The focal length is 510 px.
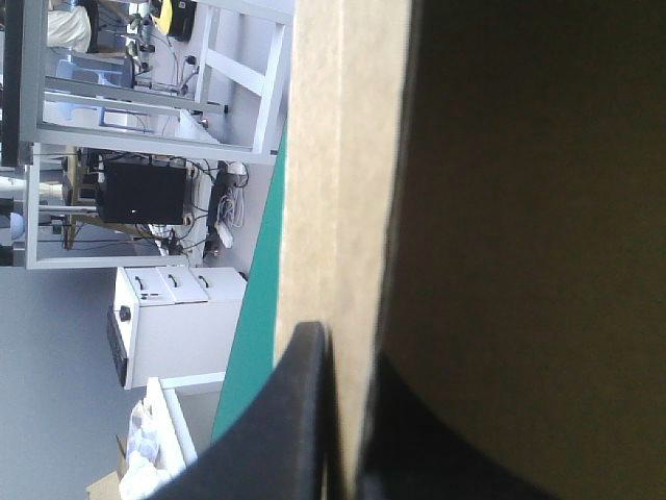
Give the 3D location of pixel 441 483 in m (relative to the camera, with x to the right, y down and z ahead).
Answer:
(0.013, 0.030, 0.060)

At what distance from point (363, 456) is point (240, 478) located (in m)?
0.02

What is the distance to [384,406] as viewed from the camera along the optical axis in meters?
0.08

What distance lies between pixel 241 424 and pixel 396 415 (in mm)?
23

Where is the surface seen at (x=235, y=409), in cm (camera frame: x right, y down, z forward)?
(-11.1, 22.2, 61.9)

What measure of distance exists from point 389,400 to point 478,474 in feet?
0.07

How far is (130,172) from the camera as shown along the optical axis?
2.71 metres

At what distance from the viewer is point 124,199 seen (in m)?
2.73

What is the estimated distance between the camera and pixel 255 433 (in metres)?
0.07

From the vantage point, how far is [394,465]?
0.213ft

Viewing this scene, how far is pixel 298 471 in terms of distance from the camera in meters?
0.06

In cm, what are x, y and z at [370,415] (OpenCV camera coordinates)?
(0.6, 2.9, 7.9)

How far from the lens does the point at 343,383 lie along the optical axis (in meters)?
0.09

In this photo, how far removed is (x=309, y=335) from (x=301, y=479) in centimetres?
4.6

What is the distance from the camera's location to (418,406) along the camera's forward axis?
81 millimetres

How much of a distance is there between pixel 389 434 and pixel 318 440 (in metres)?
0.01

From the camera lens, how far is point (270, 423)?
0.253 ft
